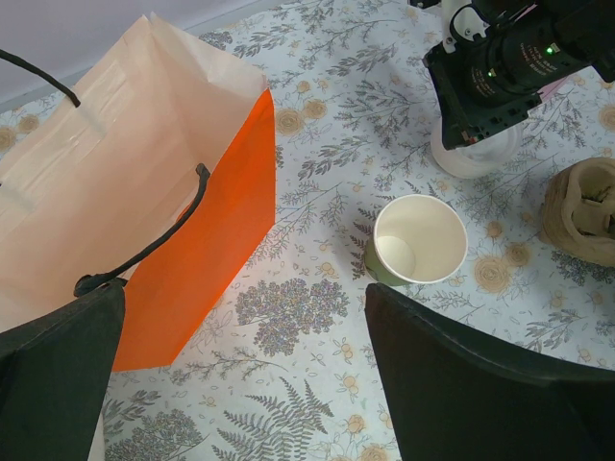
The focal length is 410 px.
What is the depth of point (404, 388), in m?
0.113
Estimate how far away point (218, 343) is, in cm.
47.7
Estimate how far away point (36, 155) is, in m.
0.269
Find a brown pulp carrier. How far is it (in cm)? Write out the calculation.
Position in the image: (602, 211)
Edges: (600, 157), (600, 264)
Apparent size = 264 - 157 = 107 px
True size ≈ 11.5 cm
Depth = focal length * true size / apparent size = 410 * 11.5 / 107 = 44.1 cm
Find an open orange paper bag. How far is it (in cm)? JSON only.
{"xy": [199, 230], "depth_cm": 27.3}
